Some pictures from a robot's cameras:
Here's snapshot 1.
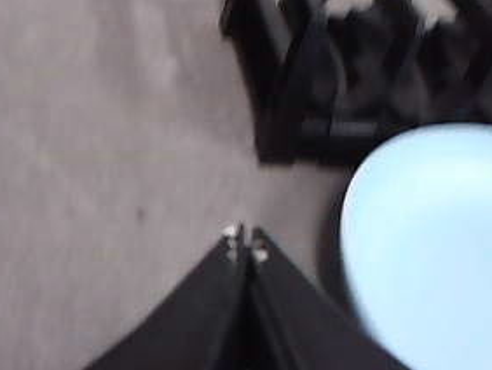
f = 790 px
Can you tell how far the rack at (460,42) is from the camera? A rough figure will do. 43 cm
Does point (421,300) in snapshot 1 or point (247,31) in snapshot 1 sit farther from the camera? Point (247,31) in snapshot 1
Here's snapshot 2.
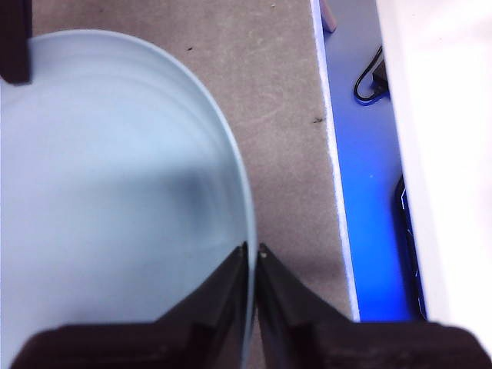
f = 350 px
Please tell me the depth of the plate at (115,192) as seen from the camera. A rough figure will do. 18 cm
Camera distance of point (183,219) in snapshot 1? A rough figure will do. 33 cm
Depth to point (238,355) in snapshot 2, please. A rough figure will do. 11 cm
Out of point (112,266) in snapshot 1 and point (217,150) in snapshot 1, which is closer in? Point (112,266) in snapshot 1
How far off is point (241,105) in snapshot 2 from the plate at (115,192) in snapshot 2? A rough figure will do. 18 cm
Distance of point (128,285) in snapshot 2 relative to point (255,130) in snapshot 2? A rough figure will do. 19 cm
